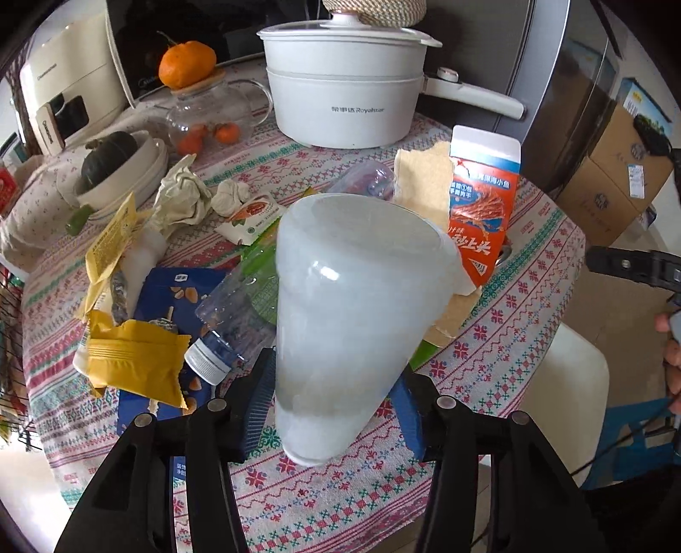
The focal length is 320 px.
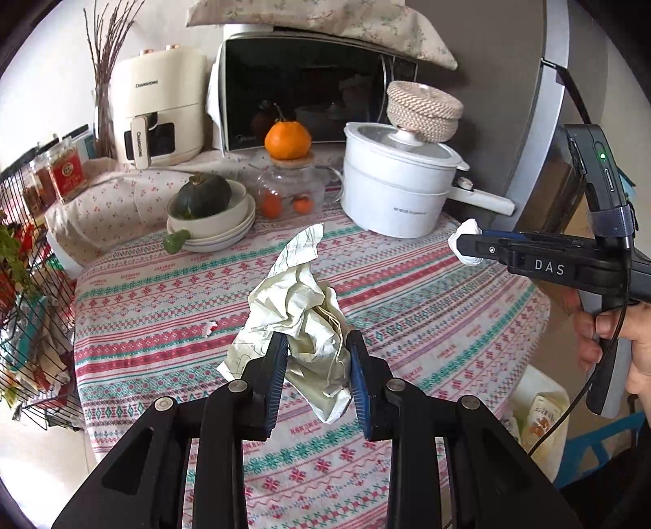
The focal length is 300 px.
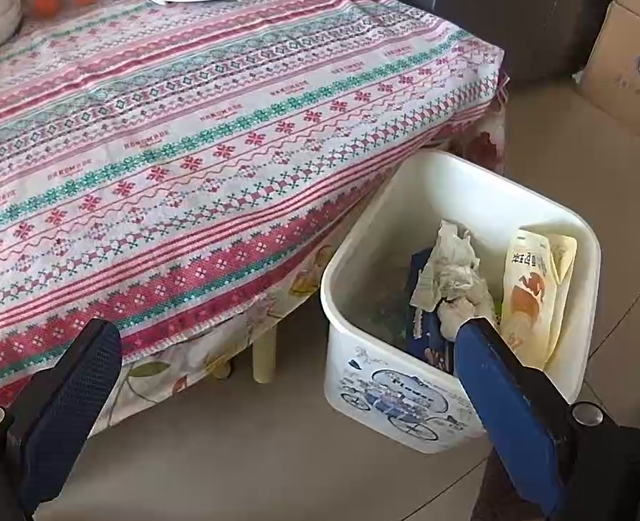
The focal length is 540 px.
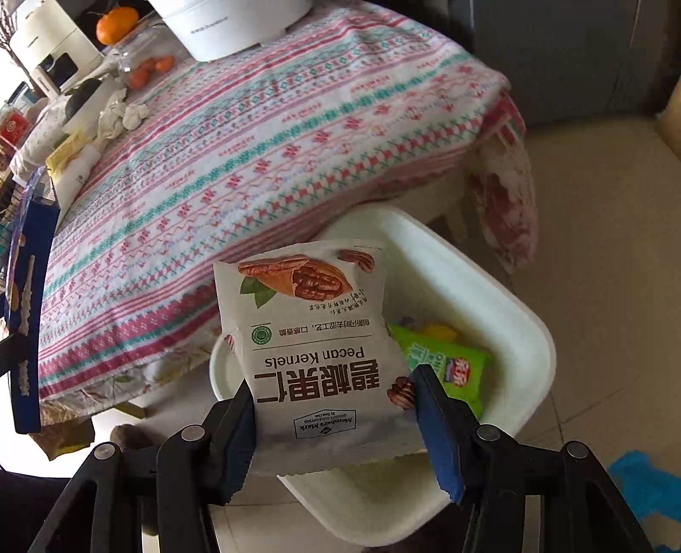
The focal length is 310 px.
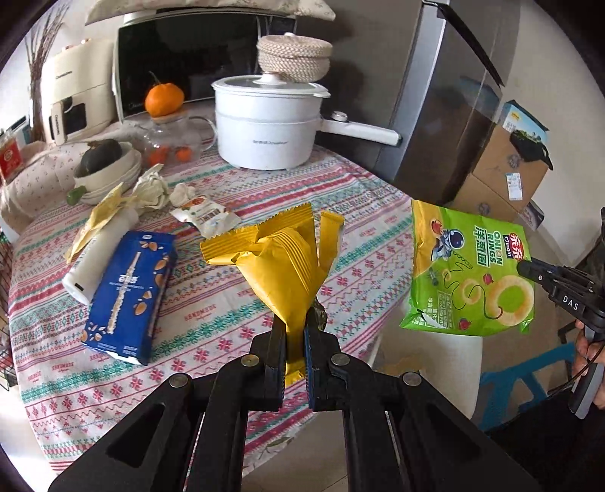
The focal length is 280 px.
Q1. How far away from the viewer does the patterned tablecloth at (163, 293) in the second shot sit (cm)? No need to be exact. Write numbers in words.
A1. Thirty-four centimetres

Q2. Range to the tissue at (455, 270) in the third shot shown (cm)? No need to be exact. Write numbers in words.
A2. Forty-three centimetres

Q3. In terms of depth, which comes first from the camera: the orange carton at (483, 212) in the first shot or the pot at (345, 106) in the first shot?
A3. The orange carton

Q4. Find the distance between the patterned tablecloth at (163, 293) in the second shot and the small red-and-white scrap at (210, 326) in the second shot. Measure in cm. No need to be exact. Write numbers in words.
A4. Eleven centimetres

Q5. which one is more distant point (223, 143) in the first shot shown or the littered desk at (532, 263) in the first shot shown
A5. Point (223, 143) in the first shot shown

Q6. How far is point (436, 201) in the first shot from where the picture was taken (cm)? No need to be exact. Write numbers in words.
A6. Twenty-three centimetres

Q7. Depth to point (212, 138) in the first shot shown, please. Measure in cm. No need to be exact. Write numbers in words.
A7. Thirty-four centimetres

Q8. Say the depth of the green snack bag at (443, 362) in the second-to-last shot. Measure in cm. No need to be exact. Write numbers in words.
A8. Thirty-two centimetres

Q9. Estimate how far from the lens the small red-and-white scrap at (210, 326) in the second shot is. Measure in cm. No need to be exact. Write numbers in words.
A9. Thirty-one centimetres

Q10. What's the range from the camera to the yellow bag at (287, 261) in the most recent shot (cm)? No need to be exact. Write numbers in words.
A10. Ten centimetres

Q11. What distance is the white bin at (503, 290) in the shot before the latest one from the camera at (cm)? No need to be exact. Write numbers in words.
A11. Twenty-two centimetres

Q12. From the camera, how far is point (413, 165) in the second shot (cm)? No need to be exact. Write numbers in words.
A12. Thirty-five centimetres

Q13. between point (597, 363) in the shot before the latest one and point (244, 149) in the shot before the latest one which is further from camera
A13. Point (597, 363) in the shot before the latest one

